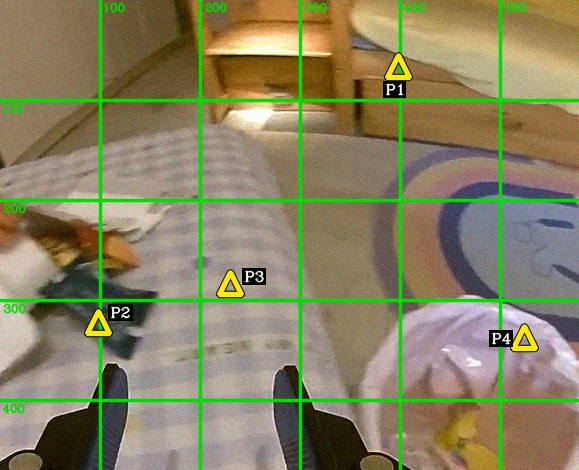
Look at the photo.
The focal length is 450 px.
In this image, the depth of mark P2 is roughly 28.5 centimetres.
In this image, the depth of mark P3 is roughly 33.8 centimetres.
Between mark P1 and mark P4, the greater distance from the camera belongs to mark P1.
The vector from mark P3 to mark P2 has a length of 10.3 centimetres.
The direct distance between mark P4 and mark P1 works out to 99.2 centimetres.
